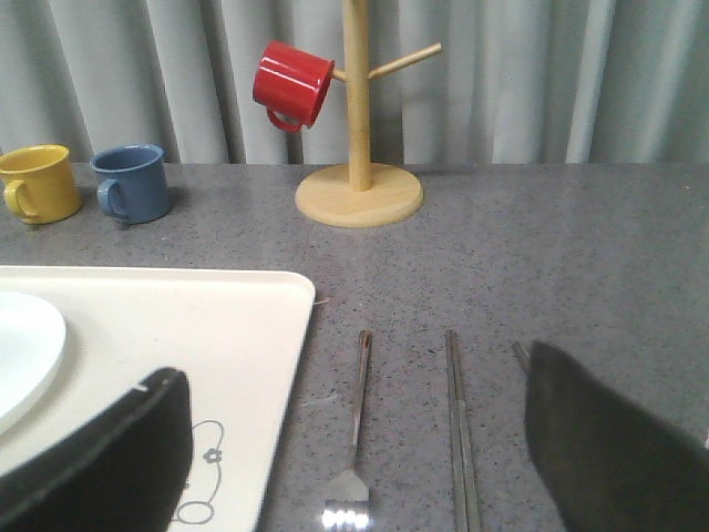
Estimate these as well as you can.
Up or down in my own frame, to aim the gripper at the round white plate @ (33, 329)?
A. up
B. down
B
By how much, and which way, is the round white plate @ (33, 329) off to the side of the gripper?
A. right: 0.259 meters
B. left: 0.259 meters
B
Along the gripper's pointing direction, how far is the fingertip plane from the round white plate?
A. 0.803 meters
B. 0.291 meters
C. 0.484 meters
B
